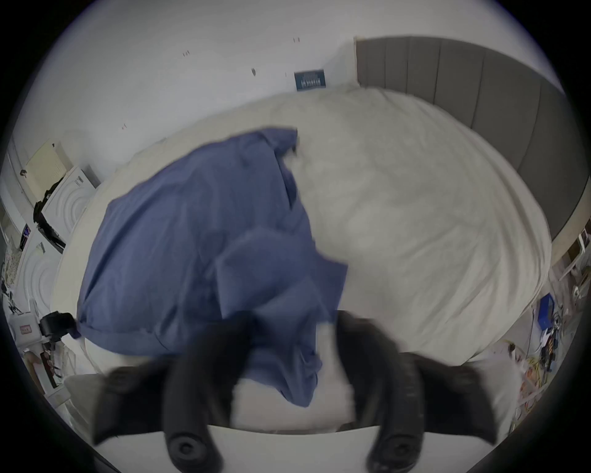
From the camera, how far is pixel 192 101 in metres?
0.720

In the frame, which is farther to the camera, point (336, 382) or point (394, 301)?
point (394, 301)

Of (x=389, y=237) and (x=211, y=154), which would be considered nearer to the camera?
(x=389, y=237)

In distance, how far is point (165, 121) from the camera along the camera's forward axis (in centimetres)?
76.1

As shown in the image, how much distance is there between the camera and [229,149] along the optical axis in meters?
0.307

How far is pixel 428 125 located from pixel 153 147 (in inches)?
48.70

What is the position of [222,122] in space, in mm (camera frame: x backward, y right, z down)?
(-548, -284, -447)

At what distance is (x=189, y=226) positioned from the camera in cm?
23.8

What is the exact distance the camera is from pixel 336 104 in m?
0.430

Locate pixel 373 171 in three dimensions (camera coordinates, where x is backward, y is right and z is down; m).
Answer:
(-0.235, 0.118, -0.098)

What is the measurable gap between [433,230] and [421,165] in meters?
0.132

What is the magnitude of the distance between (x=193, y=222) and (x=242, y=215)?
88 millimetres

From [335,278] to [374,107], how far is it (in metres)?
0.507

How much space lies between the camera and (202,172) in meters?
0.303

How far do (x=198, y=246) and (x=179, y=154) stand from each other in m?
0.422

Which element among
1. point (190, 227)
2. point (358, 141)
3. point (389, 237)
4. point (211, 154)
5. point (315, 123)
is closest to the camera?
point (389, 237)

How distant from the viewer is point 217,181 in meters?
0.274

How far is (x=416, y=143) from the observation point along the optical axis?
260 mm

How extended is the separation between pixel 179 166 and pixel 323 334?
17.73 inches

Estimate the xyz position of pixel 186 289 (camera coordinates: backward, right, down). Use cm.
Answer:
(-18.2, -13.4, 6.4)

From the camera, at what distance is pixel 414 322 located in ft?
0.431

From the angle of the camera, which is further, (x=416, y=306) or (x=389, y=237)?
(x=389, y=237)

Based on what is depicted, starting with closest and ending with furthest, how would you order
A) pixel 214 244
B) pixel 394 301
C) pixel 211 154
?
pixel 394 301 → pixel 214 244 → pixel 211 154
